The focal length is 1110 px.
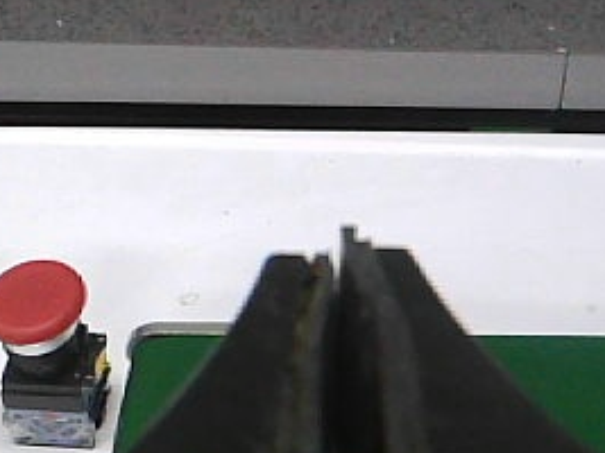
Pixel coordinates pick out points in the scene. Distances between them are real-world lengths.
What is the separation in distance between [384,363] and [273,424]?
14 mm

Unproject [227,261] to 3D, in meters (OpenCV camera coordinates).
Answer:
(-0.035, 0.016, 0.535)

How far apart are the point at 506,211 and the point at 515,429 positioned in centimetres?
47.3

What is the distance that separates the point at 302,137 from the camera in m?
0.592

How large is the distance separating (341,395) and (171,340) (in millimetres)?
308

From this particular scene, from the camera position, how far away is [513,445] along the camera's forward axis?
8.2 centimetres

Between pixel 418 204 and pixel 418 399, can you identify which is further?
pixel 418 204

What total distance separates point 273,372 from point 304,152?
492mm

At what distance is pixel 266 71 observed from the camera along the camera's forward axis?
577 mm

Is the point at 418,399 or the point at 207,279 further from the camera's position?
the point at 207,279

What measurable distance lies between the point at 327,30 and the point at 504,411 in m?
0.473

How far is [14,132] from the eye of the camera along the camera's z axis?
0.603m

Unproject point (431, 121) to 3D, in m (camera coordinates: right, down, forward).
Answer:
(0.070, -0.057, 0.598)

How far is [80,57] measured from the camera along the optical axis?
57.8 cm

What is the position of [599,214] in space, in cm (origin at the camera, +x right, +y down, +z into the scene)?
(14.5, -0.6, 54.7)

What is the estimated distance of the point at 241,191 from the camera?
22.28 inches

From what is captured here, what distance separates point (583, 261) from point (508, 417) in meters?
0.454

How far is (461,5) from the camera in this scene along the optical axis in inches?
20.77

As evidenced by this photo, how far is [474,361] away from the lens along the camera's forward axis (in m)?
0.095

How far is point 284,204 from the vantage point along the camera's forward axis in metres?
0.559
